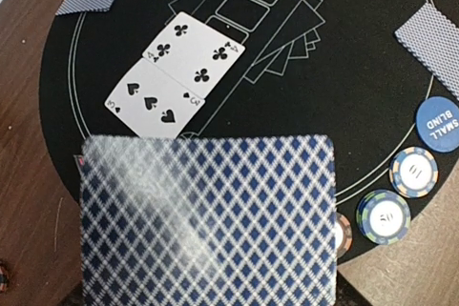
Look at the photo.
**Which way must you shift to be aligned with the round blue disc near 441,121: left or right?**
Right.

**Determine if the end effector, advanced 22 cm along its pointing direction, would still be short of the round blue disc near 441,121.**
No.

